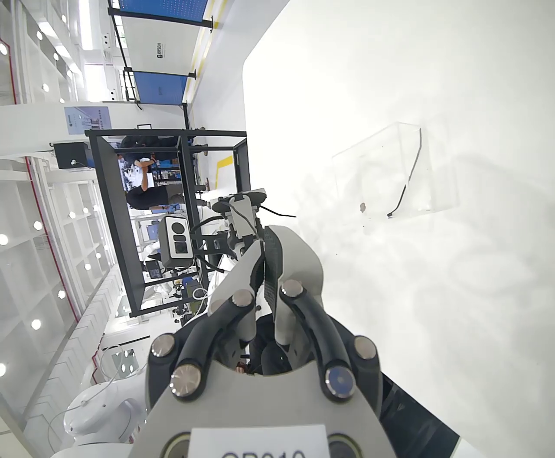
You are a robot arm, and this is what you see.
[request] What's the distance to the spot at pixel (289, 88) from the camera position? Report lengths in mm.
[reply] The spot at pixel (289, 88) sits about 407 millimeters away.
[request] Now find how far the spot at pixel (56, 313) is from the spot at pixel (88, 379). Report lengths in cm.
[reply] My estimate is 123.6 centimeters.
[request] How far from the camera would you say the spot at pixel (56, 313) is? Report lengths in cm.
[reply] Looks like 334.0 centimeters.
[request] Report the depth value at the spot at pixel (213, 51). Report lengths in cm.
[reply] Roughly 250.7 centimeters from the viewpoint.
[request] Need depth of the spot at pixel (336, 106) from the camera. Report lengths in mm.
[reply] Depth: 306 millimeters.
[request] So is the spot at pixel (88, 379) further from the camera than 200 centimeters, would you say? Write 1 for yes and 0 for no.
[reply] 1
